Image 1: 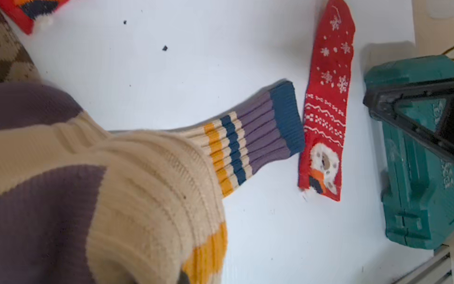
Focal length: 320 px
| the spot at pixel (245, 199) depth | 334 millimeters |
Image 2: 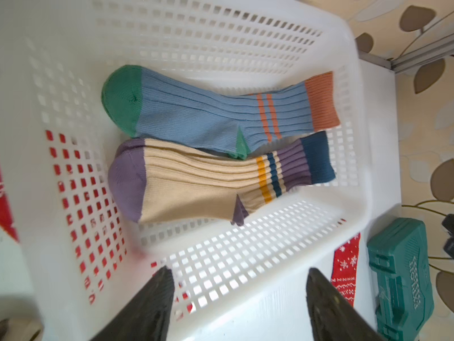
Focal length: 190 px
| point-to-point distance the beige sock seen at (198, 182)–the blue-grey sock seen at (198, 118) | 73 millimeters |
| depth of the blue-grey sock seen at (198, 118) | 232 millimeters |
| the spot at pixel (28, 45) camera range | 115 millimeters |
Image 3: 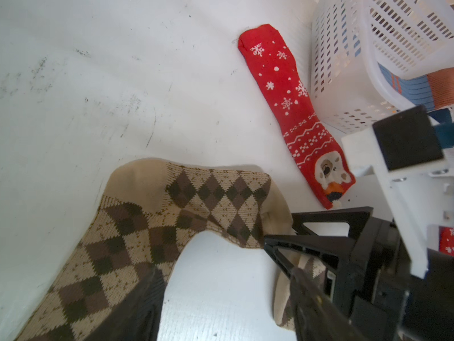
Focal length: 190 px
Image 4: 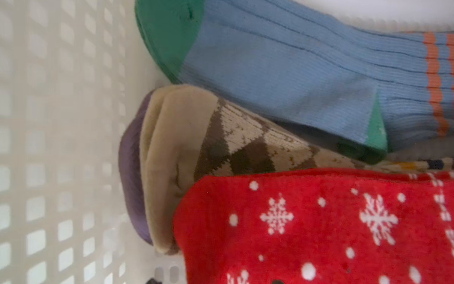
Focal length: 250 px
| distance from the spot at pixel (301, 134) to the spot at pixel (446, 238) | 87 millimeters |
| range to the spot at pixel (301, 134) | 168 millimeters |
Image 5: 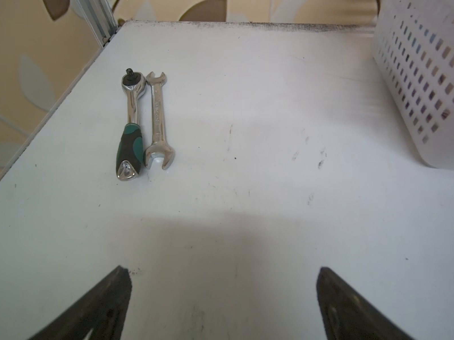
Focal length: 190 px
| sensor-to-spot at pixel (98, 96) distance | 256 millimeters |
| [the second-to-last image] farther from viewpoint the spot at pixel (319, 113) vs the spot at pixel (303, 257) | The spot at pixel (319, 113) |
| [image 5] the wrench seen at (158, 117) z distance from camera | 218 millimeters |
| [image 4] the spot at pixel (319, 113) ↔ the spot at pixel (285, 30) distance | 56 millimeters |
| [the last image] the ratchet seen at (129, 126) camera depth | 204 millimeters |
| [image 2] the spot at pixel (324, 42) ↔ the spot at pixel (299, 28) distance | 55 millimeters |
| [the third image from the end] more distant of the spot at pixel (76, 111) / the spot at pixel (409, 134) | The spot at pixel (76, 111) |
